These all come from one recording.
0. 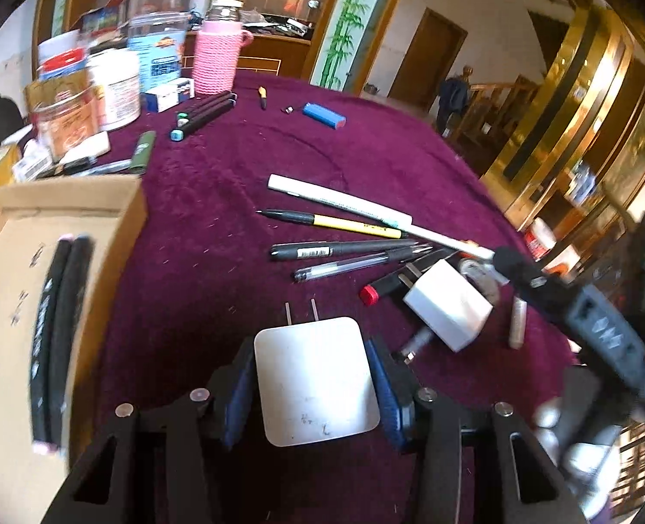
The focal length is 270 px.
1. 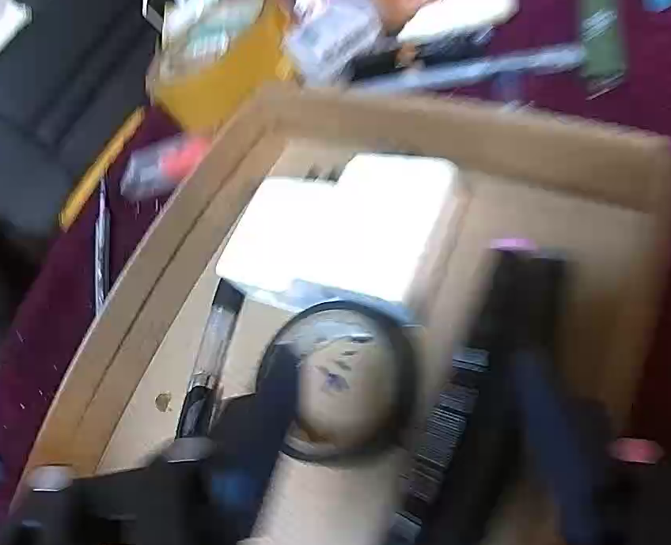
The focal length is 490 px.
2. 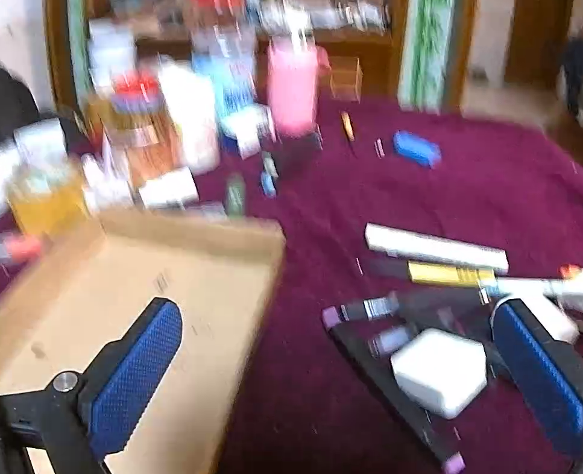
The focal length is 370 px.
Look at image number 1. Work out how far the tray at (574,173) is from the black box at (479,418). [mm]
93

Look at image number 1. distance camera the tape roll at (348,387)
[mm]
176

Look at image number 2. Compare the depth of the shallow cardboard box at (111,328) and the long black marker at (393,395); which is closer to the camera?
long black marker

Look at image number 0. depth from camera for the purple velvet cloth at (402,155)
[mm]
399

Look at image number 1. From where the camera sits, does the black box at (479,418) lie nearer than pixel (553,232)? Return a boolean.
true

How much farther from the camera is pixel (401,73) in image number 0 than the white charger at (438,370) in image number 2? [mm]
3464

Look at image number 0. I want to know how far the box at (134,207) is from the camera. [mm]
141

